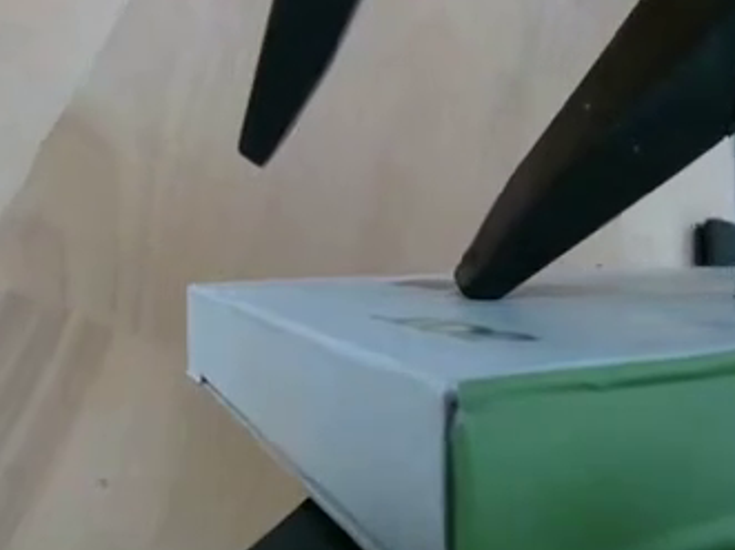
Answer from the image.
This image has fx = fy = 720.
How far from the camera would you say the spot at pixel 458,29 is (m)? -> Estimated at 0.220 metres.
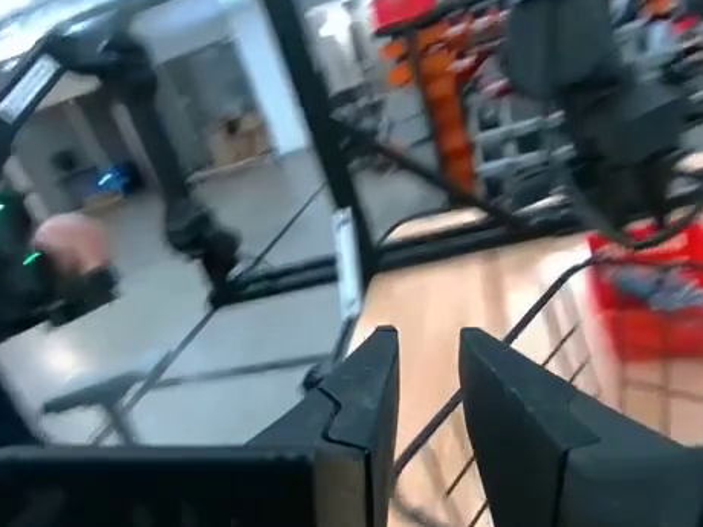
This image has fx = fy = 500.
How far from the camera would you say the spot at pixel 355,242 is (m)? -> Estimated at 0.684 metres.
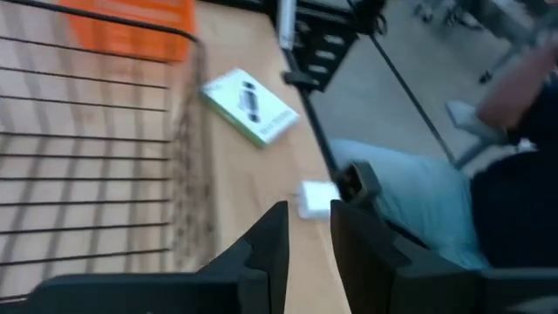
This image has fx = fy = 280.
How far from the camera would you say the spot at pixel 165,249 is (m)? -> Estimated at 0.259 metres.
